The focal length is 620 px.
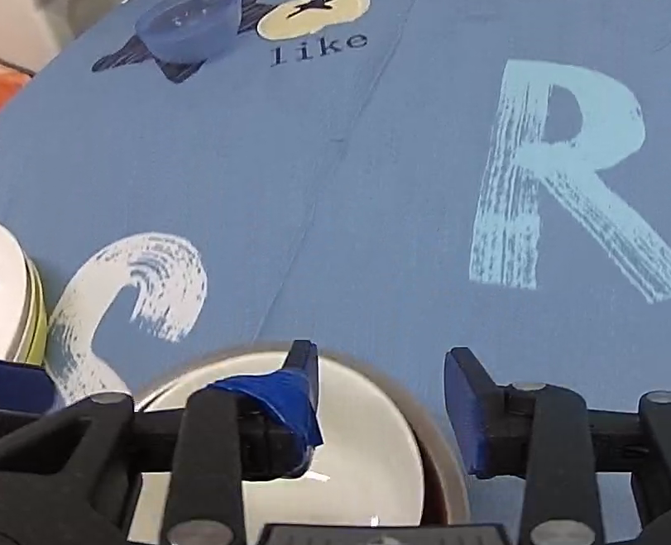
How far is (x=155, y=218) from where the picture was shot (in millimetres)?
374

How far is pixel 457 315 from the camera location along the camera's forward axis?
0.274 meters

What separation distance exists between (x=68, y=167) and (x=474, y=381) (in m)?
0.421

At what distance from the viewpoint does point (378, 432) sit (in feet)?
0.630

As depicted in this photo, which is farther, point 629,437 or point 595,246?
point 595,246

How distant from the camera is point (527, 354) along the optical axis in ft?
0.826

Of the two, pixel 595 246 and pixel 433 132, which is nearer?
pixel 595 246

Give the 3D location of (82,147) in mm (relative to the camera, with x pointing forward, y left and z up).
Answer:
(461, 206, 96)

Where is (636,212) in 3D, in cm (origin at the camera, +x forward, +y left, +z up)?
(28.6, -15.2, 2.8)

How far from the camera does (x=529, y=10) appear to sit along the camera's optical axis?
0.449m

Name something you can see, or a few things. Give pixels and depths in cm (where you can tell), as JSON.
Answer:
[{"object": "blue plastic bowl", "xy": [188, 22]}, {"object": "dark bowl", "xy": [443, 461], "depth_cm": 18.6}, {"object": "white bowl", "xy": [340, 452], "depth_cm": 19.6}]

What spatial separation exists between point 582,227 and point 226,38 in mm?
353

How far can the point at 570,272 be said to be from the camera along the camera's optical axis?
0.895 ft

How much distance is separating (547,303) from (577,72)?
0.649 feet

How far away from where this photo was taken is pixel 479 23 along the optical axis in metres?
0.450

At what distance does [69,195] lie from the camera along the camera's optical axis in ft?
1.372

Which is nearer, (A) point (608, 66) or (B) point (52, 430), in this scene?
(B) point (52, 430)

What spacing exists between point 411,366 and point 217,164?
205 mm
